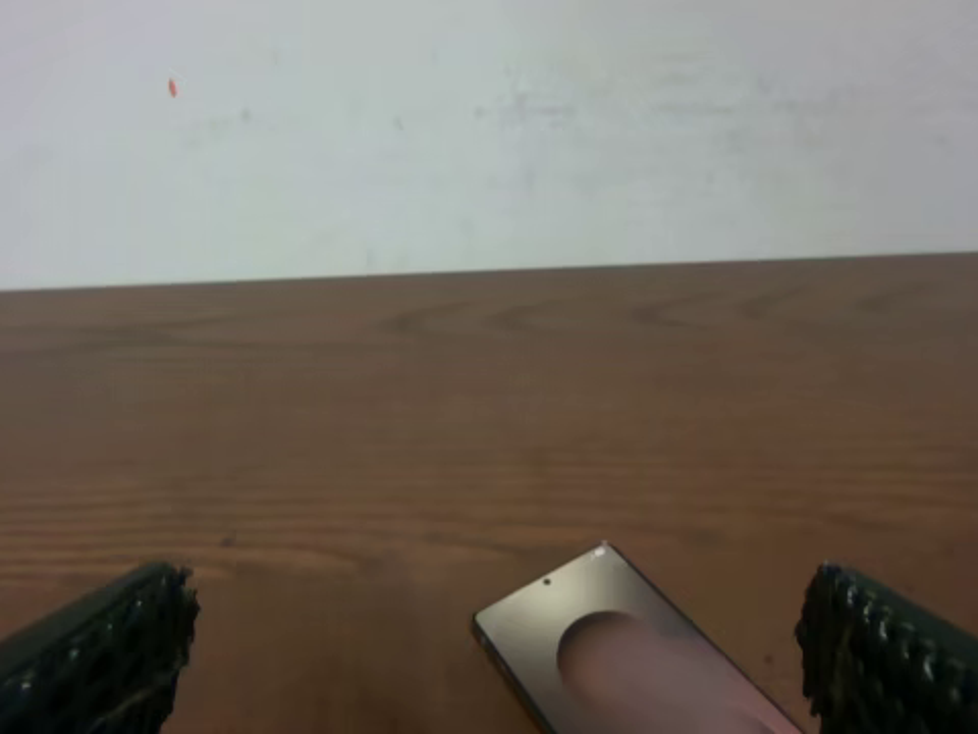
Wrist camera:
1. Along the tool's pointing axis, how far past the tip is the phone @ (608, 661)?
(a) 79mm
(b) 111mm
b
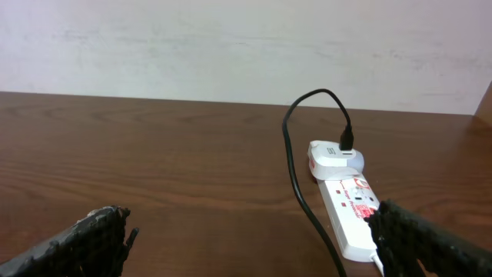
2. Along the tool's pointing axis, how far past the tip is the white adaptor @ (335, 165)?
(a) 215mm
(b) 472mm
a
